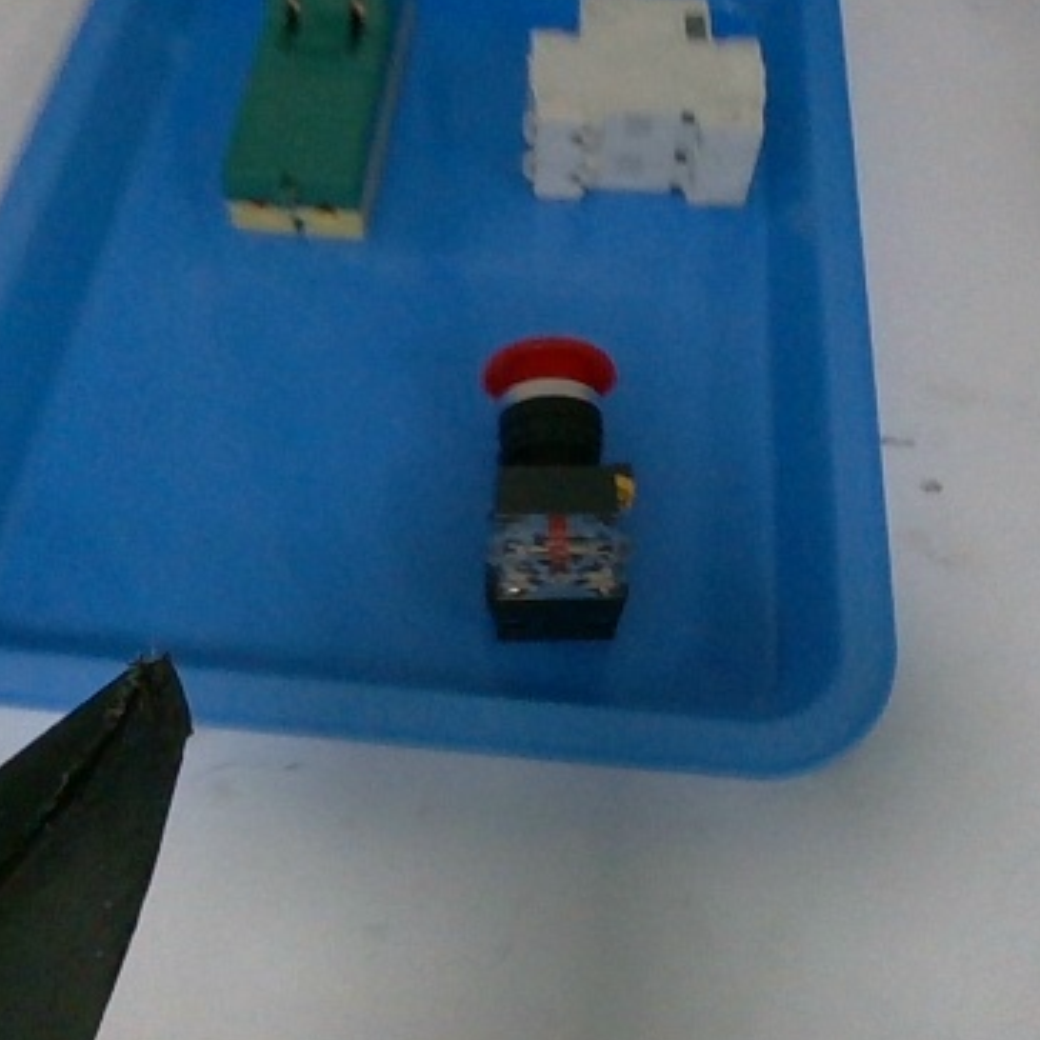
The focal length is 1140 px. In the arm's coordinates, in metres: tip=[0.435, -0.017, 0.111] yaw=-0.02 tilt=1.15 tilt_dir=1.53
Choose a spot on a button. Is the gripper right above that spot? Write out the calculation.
Button: at (555, 490)
Going straight down, the gripper lands at: (516, 1024)
Offset right in the image ≈ 0.008 m
Offset up in the image ≈ 0.119 m
Image right, in the arm's axes = (cos(yaw), sin(yaw)) = (cos(-0.02), sin(-0.02)) = (1.000, -0.020)
Image up, in the arm's axes = (-sin(yaw), cos(yaw)) = (0.020, 1.000)
Move = offset right × image right + offset up × image up = 0.008 × (1.000, -0.020) + 0.119 × (0.020, 1.000) = (0.010, 0.119) m
New position = tip + move = (0.435, -0.017) + (0.010, 0.119) = (0.445, 0.102) m
Length of the move = √(0.010² + 0.119²) = 0.119 m
Lined up (within 0.02 m)? 0.119 ≥ 0.02, so no
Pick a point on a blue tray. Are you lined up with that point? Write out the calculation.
Blue tray: at (155, 447)
Going straight down, the gripper lands at: (516, 1024)
Offset right in the image ≈ -0.110 m
Offset up in the image ≈ 0.153 m
Image right, in the arm's axes = (cos(yaw), sin(yaw)) = (cos(-0.02), sin(-0.02)) = (1.000, -0.020)
Image up, in the arm's axes = (-sin(yaw), cos(yaw)) = (0.020, 1.000)
Move = offset right × image right + offset up × image up = -0.110 × (1.000, -0.020) + 0.153 × (0.020, 1.000) = (-0.107, 0.155) m
New position = tip + move = (0.435, -0.017) + (-0.107, 0.155) = (0.328, 0.138) m
Length of the move = √((-0.107)² + 0.155²) = 0.188 m
Lined up (within 0.02 m)? 0.188 ≥ 0.02, so no
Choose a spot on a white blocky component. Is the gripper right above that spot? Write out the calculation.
White blocky component: at (644, 98)
Going straight down, the gripper lands at: (516, 1024)
Offset right in the image ≈ 0.037 m
Offset up in the image ≈ 0.267 m
Image right, in the arm's axes = (cos(yaw), sin(yaw)) = (cos(-0.02), sin(-0.02)) = (1.000, -0.020)
Image up, in the arm's axes = (-sin(yaw), cos(yaw)) = (0.020, 1.000)
Move = offset right × image right + offset up × image up = 0.037 × (1.000, -0.020) + 0.267 × (0.020, 1.000) = (0.042, 0.266) m
New position = tip + move = (0.435, -0.017) + (0.042, 0.266) = (0.477, 0.249) m
Length of the move = √(0.042² + 0.266²) = 0.269 m
Lined up (within 0.02 m)? 0.269 ≥ 0.02, so no
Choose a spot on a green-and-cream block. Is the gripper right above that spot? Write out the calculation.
Green-and-cream block: at (310, 61)
Going straight down, the gripper lands at: (516, 1024)
Offset right in the image ≈ -0.076 m
Offset up in the image ≈ 0.287 m
Image right, in the arm's axes = (cos(yaw), sin(yaw)) = (cos(-0.02), sin(-0.02)) = (1.000, -0.020)
Image up, in the arm's axes = (-sin(yaw), cos(yaw)) = (0.020, 1.000)
Move = offset right × image right + offset up × image up = -0.076 × (1.000, -0.020) + 0.287 × (0.020, 1.000) = (-0.070, 0.289) m
New position = tip + move = (0.435, -0.017) + (-0.070, 0.289) = (0.365, 0.272) m
Length of the move = √((-0.070)² + 0.289²) = 0.297 m
Lined up (within 0.02 m)? 0.297 ≥ 0.02, so no
